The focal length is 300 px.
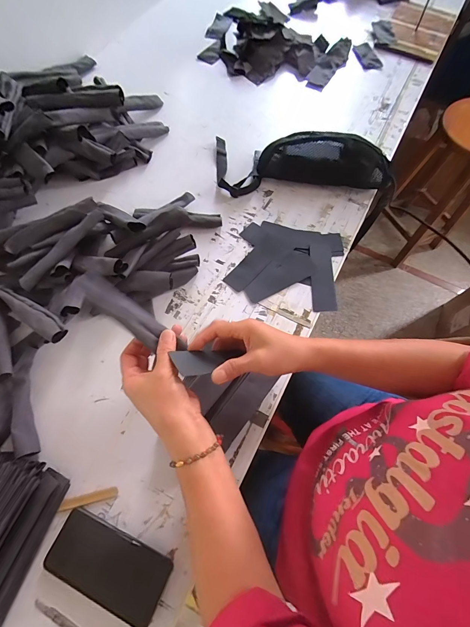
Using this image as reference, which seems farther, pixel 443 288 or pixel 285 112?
pixel 443 288

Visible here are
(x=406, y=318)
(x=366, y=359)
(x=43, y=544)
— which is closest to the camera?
(x=366, y=359)

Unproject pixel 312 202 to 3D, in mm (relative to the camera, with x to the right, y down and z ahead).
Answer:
(176, -251, 673)

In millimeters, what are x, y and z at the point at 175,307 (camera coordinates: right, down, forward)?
(-111, -11, 576)

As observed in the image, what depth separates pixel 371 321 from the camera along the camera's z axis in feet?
4.594

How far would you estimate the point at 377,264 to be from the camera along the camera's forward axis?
1.526 meters

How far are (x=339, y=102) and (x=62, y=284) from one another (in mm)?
878

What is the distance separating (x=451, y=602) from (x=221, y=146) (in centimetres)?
80.5

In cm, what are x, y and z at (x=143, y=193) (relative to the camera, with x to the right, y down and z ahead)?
(-20.5, -27.1, 68.7)

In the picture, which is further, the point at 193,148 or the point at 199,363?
the point at 193,148

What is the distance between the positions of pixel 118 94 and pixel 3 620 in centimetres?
89.8

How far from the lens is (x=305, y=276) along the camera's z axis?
0.599m

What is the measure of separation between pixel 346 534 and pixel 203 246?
1.708ft

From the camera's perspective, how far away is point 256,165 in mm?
700

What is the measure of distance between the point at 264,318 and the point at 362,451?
11.28 inches

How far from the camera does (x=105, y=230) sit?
1.925 ft

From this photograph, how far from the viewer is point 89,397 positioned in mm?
512

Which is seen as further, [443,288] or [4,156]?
[443,288]

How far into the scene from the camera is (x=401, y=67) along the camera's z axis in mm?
864

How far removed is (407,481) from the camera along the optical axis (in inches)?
9.63

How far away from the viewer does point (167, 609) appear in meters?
0.406

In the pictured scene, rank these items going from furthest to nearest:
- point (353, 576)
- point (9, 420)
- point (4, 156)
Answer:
point (4, 156) > point (9, 420) > point (353, 576)

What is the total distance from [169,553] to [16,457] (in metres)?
0.264
